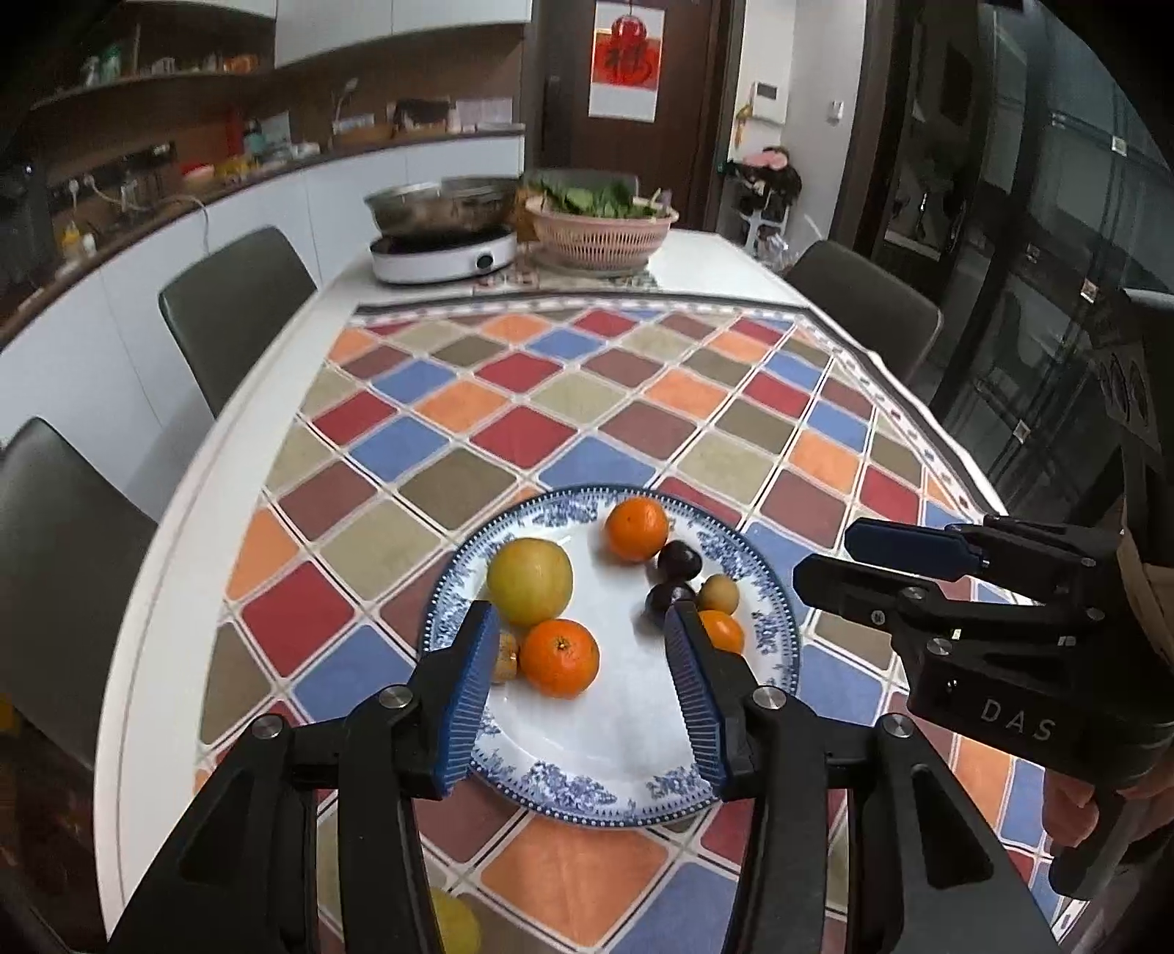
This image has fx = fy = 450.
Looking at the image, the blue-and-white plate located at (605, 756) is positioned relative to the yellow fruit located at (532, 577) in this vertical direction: down.
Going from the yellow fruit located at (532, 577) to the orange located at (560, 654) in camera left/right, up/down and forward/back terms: 1.5 cm right, 3.4 cm down and 1.9 cm back.
